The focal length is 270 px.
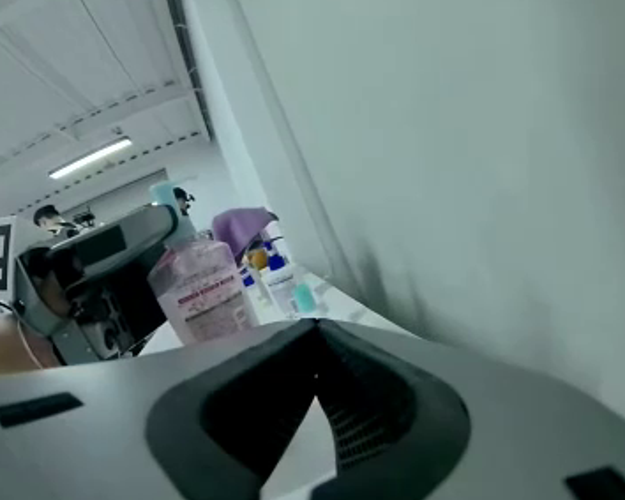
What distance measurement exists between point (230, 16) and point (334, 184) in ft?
2.657

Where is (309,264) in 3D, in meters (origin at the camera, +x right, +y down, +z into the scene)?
(-0.009, 0.050, 0.945)

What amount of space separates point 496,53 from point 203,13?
110.4 centimetres

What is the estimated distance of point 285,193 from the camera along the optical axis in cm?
90.0

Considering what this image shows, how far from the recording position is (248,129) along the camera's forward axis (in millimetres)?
849

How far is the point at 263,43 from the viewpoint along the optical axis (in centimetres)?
73.3

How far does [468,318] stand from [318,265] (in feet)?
1.830

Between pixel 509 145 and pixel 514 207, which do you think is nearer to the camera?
pixel 509 145

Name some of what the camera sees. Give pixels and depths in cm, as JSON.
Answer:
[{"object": "bottle", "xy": [195, 285], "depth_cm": 18.9}]

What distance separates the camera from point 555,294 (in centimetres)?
27.8

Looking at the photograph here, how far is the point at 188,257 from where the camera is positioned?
0.627 ft

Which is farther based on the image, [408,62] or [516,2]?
[408,62]

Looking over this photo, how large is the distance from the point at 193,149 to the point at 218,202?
1.009 meters

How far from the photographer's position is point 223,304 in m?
0.199

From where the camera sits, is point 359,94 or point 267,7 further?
point 267,7

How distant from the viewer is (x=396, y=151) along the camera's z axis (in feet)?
1.440

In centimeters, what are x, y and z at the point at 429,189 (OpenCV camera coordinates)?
(19.6, -9.5, 41.1)

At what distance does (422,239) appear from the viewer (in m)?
0.495
